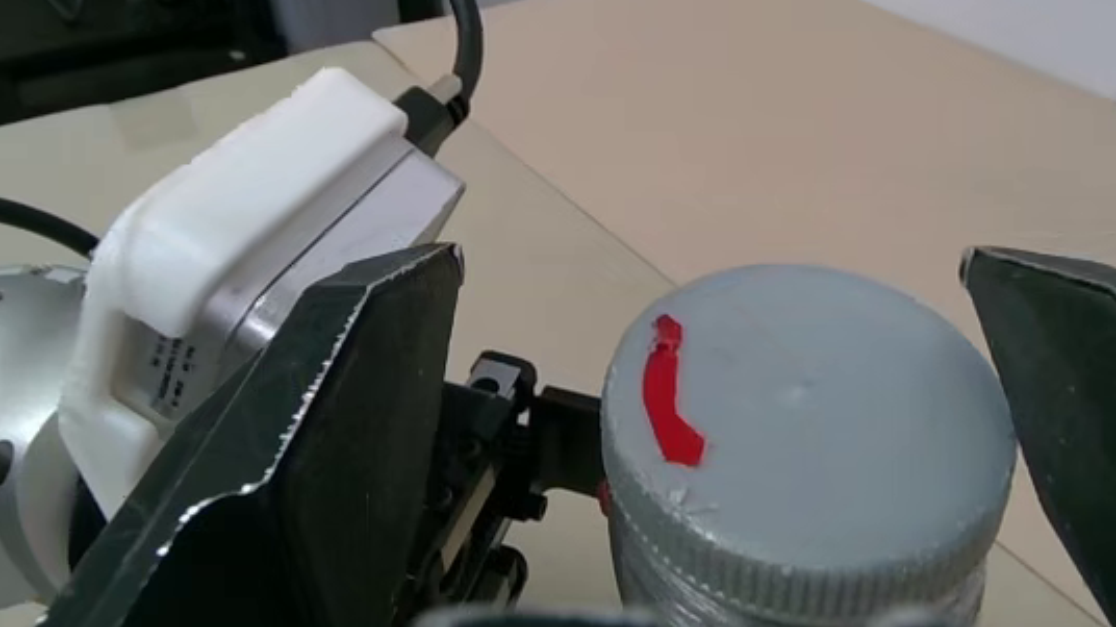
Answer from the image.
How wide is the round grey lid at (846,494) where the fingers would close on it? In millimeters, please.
~43 mm
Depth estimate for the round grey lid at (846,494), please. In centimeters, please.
~8.2 cm
